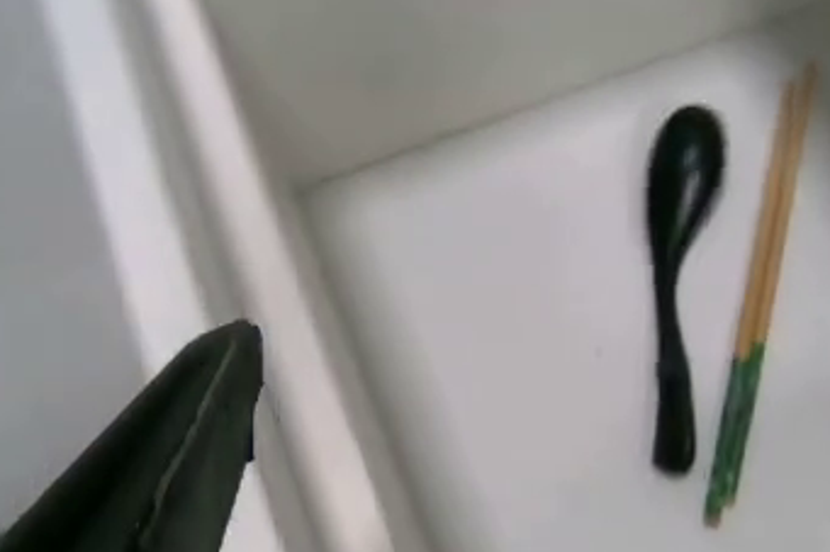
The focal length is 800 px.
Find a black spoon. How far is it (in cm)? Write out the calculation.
Position in the image: (692, 144)
Opposite edges: (656, 466), (692, 106)
Size in pixels = sqrt((692 - 656)**2 + (466 - 106)**2) = 362 px
Real size ~ 17.0 cm
Distance from the camera = focal length * real size / size in pixels = 800 * 17.0 / 362 = 37.6 cm
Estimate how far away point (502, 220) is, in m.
0.392
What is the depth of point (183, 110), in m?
0.247
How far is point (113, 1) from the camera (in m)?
0.228
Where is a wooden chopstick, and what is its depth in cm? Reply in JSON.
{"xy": [767, 251], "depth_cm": 37.9}
